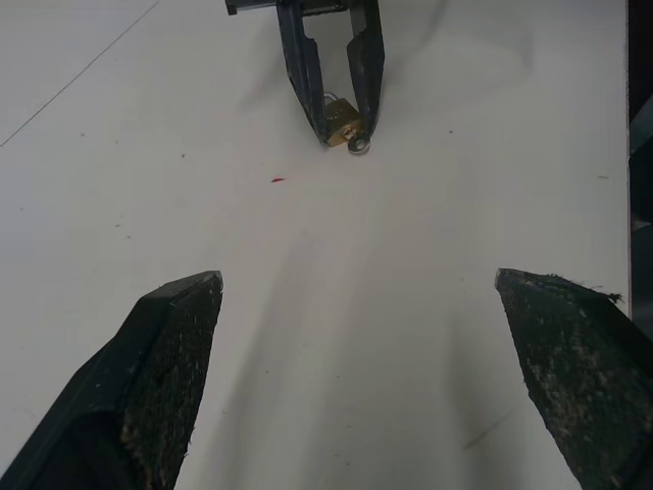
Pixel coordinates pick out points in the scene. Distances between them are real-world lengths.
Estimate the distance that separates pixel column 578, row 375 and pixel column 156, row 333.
About 7.3 cm.
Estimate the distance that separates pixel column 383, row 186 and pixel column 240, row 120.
About 10.1 cm.
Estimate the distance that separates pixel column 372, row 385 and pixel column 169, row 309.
About 9.3 cm.
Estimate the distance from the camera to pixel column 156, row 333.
It's about 6.7 cm away.
